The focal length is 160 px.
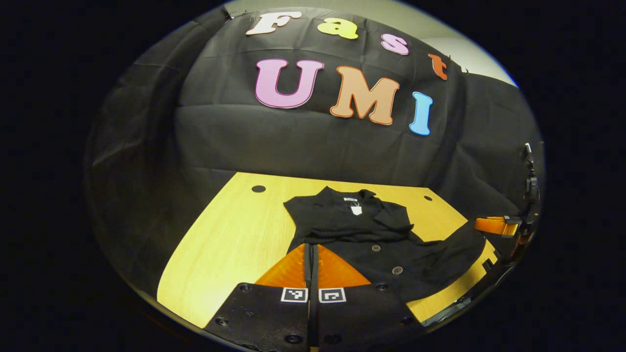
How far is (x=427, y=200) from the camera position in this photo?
645 millimetres

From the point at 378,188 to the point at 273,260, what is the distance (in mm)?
628

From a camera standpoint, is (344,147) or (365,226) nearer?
(365,226)

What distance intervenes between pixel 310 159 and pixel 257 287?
0.684 metres

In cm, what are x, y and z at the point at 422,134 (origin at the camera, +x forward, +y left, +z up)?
(67.6, -61.2, 28.0)

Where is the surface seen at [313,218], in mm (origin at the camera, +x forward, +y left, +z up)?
(414, -2, -125)

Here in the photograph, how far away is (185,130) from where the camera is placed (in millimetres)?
563

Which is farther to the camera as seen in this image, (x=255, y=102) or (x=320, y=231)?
(x=255, y=102)

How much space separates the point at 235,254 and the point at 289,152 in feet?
1.785

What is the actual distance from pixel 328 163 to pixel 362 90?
17.06 inches

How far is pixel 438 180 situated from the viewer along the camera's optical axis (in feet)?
2.408

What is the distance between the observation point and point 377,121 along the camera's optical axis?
25.76 inches

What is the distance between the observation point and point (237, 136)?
0.634 metres

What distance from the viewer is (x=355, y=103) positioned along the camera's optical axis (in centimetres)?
60.9

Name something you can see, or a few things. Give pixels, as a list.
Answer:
- pale wall [455,47]

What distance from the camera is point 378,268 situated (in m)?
0.259

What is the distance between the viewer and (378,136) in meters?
0.692

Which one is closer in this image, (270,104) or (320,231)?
(320,231)
